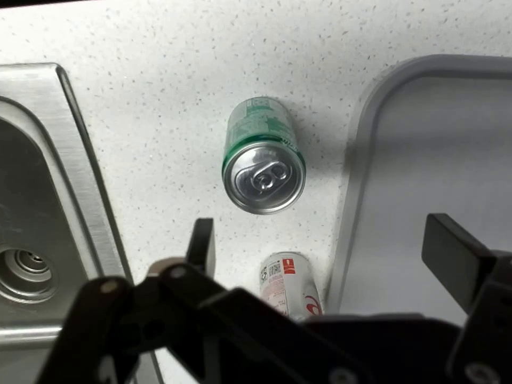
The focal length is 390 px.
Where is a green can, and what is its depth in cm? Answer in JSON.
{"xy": [265, 168], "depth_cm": 25.2}
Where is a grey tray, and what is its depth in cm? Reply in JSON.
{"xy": [466, 151], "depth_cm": 35.5}
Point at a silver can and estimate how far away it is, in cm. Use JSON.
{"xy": [286, 279], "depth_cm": 37.2}
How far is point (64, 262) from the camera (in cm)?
59.3
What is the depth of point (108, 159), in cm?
36.1
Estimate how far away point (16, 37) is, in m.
0.310
